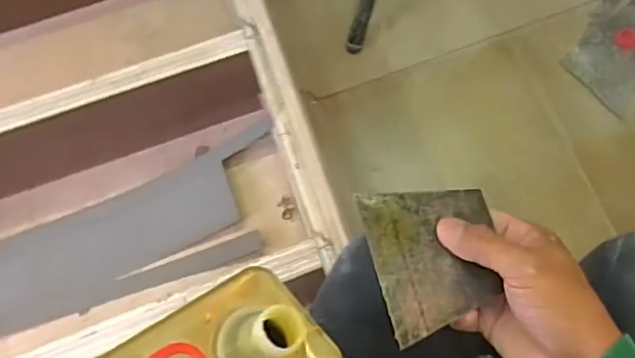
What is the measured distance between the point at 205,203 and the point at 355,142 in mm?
343

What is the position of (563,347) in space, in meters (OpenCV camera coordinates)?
(0.154, 0.106, 0.342)

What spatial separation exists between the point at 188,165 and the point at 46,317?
266mm

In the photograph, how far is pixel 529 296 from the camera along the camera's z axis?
35.1cm

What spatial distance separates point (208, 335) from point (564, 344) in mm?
215

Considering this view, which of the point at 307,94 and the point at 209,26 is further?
the point at 307,94

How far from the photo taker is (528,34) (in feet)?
3.277

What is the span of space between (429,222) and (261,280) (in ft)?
0.388

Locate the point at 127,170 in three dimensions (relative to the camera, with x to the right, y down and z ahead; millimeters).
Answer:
(-261, -12, 864)

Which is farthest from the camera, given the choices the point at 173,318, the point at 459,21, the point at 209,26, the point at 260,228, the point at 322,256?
the point at 459,21

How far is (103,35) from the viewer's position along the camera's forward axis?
0.961m

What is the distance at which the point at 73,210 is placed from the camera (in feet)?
2.791

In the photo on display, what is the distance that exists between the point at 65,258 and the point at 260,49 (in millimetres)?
392

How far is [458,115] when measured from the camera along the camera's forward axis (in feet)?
3.319

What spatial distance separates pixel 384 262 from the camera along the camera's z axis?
1.219 ft

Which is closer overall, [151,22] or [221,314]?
[221,314]

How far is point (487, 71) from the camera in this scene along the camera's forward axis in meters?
1.009

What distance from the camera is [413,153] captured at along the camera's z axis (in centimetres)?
103.5

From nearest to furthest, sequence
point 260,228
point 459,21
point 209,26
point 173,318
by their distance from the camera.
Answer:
point 173,318 < point 260,228 < point 209,26 < point 459,21

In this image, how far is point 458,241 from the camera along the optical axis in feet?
1.230

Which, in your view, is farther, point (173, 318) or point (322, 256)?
point (322, 256)

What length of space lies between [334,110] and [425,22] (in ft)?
0.802

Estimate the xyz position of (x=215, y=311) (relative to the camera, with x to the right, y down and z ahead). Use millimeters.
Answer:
(-57, 76, 345)
